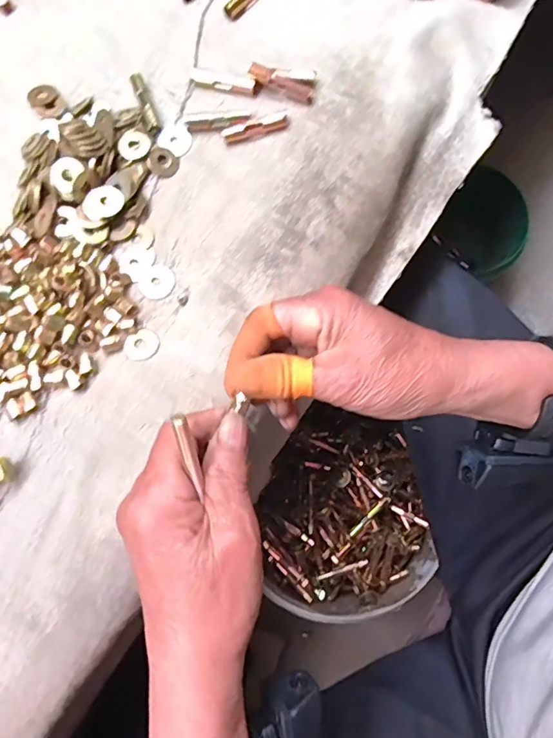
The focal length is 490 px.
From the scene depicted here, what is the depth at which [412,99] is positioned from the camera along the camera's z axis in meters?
0.352

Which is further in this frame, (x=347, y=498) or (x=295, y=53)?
(x=347, y=498)

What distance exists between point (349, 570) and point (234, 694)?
367 millimetres

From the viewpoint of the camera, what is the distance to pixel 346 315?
0.255m

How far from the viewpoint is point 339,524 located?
1.859 ft

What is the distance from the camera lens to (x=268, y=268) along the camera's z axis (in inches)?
12.82

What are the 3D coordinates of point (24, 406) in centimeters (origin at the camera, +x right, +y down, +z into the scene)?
(-15.3, 2.3, 29.9)

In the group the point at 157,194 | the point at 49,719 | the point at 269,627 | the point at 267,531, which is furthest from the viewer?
the point at 269,627

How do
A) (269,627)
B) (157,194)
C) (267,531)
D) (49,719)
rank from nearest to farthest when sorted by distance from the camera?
1. (49,719)
2. (157,194)
3. (267,531)
4. (269,627)

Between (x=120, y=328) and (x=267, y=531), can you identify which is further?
(x=267, y=531)

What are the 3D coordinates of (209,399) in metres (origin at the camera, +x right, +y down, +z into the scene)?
(-0.041, 0.019, 0.302)

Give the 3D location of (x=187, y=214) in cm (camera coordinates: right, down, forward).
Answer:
(-6.0, -10.5, 33.6)

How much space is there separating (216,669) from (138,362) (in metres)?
0.177

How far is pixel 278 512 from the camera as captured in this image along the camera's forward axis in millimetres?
560

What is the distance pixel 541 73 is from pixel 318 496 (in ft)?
2.898

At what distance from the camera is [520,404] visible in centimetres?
27.1

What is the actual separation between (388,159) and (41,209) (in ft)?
0.781

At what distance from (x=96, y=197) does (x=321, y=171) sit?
6.00 inches

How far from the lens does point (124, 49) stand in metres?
0.366

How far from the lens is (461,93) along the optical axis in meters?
0.369

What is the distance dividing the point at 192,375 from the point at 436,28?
30.7cm

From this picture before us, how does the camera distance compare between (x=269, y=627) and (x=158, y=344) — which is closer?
(x=158, y=344)

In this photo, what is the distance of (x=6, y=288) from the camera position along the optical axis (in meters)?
0.302
